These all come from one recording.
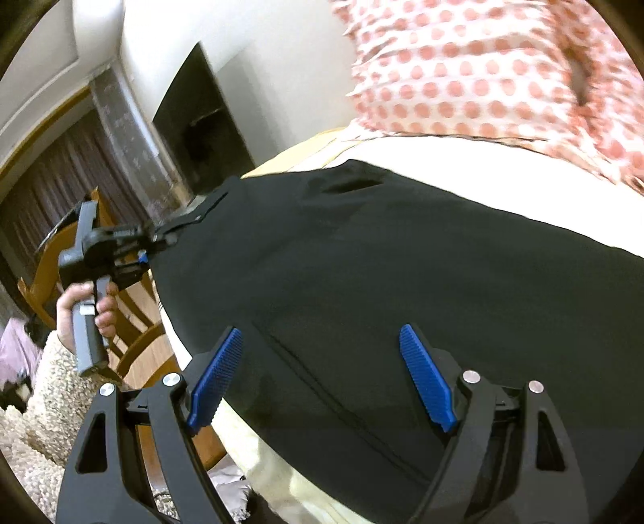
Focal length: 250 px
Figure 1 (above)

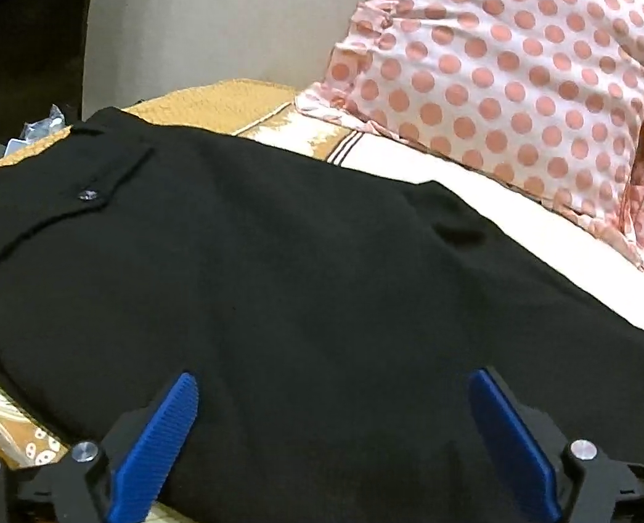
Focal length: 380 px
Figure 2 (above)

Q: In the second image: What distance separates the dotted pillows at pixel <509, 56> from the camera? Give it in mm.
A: The dotted pillows at pixel <509, 56> sits about 386 millimeters away.
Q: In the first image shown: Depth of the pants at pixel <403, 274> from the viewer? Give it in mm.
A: It's roughly 158 millimeters from the lens.
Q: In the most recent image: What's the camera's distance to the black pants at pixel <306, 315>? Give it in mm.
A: I'd say 163 millimeters.
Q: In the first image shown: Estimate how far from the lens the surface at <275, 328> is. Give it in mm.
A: 160 millimeters.
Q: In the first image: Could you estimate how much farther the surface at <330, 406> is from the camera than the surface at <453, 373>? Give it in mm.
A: 38 millimeters.
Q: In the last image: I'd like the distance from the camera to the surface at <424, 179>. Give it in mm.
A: Estimated at 380 millimeters.
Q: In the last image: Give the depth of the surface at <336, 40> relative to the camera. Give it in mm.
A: Maybe 554 millimeters.
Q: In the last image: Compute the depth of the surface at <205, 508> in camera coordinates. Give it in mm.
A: 90 millimeters.
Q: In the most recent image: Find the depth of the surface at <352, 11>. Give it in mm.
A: Roughly 520 millimeters.
